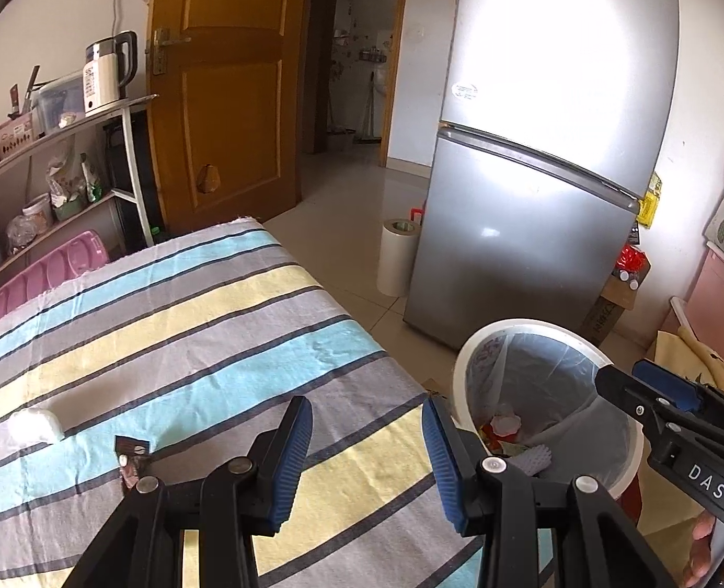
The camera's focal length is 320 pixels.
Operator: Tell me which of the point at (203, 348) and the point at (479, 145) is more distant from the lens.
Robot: Of the point at (203, 348) and the point at (479, 145), the more distant from the viewpoint is the point at (479, 145).
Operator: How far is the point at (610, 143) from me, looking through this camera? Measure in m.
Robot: From where the picture was taken, the point at (610, 143) is about 0.443m away.
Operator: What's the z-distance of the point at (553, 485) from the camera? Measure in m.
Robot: In camera coordinates, the point at (553, 485) has a depth of 0.064m.
